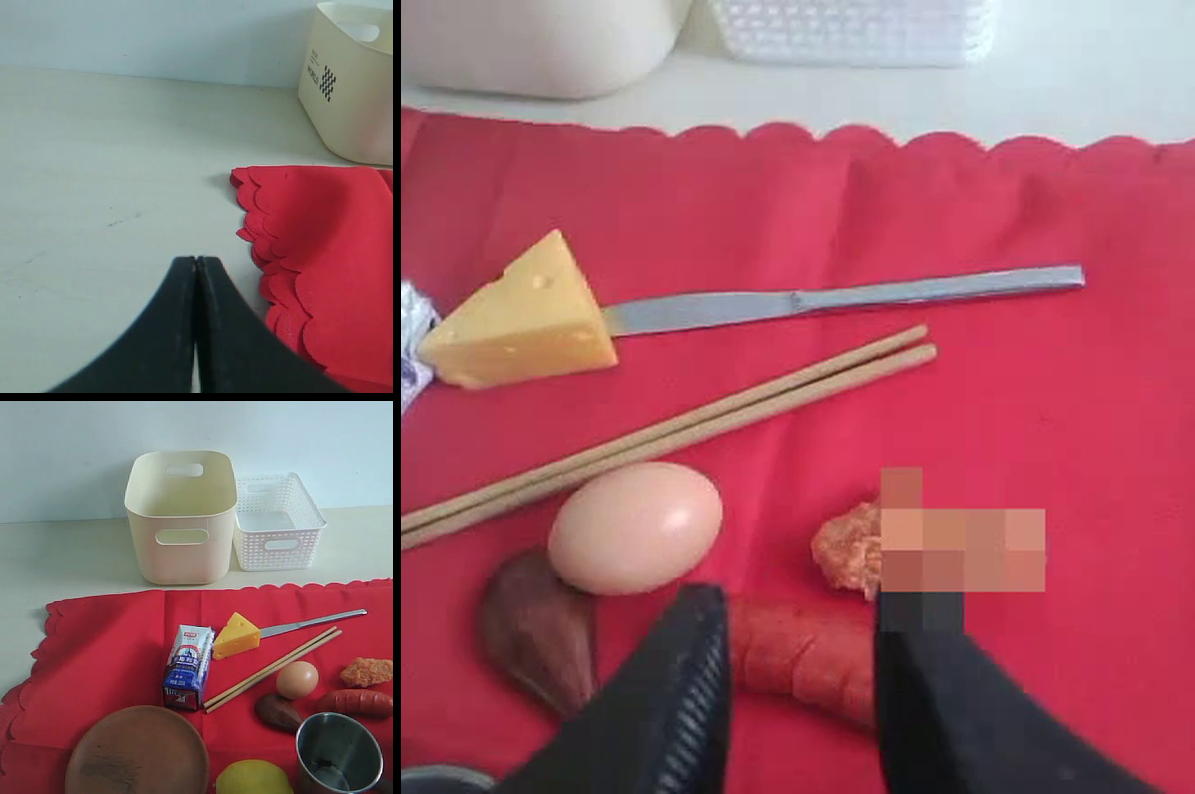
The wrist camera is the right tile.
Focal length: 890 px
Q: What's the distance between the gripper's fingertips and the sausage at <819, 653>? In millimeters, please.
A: 154
